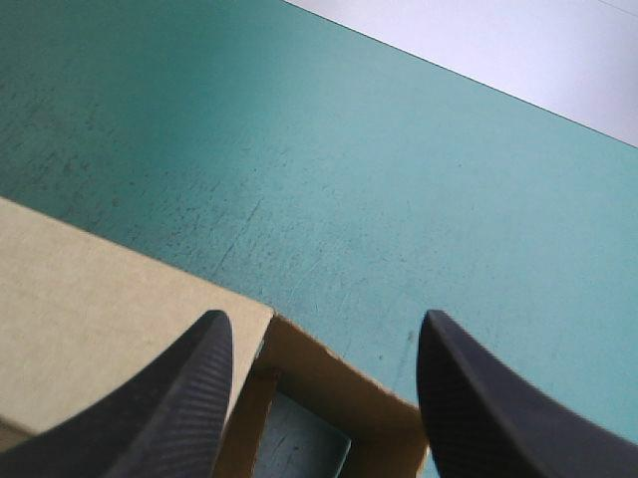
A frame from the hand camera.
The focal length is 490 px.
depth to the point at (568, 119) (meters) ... 0.656
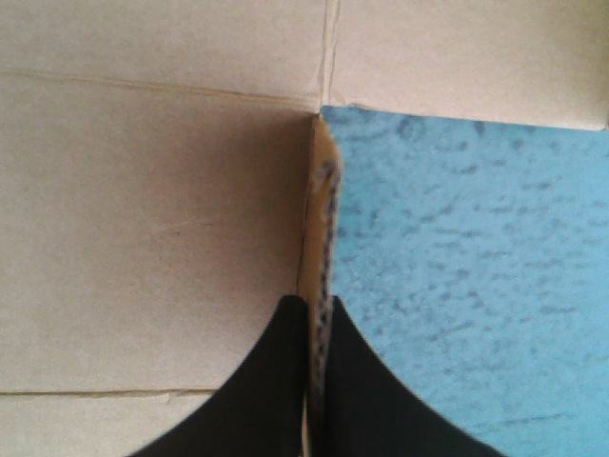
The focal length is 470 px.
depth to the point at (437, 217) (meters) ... 0.161
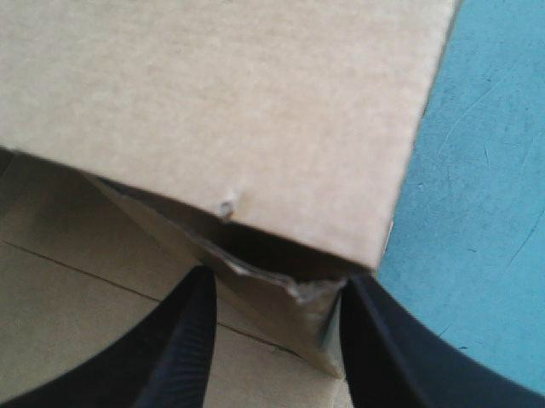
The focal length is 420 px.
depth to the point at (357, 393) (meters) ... 0.102
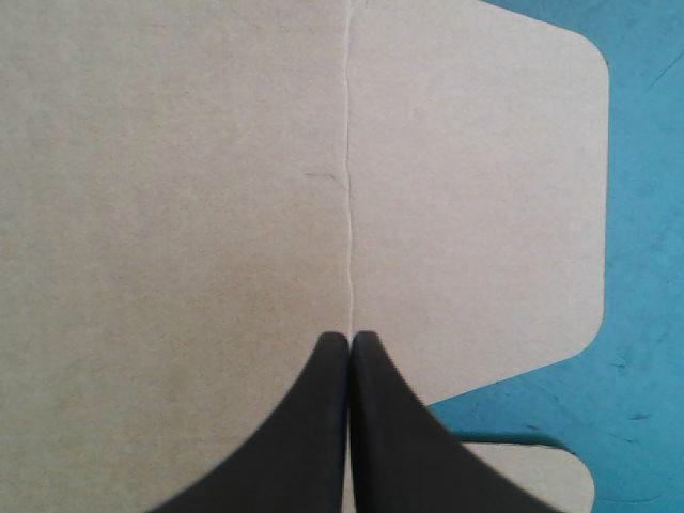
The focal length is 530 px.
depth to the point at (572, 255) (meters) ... 0.207
